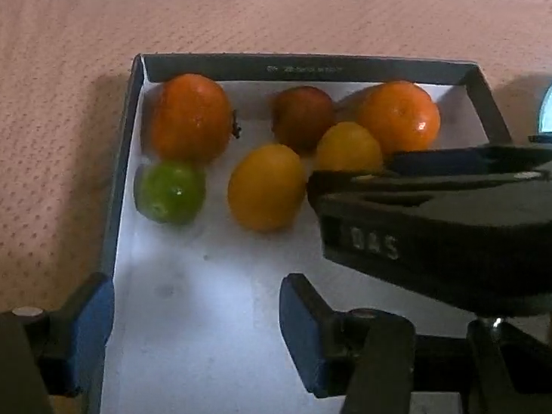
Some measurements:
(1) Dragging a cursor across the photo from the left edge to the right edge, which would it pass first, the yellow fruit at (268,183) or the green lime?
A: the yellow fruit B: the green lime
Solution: B
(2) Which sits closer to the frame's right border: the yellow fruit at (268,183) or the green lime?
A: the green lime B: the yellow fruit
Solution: B
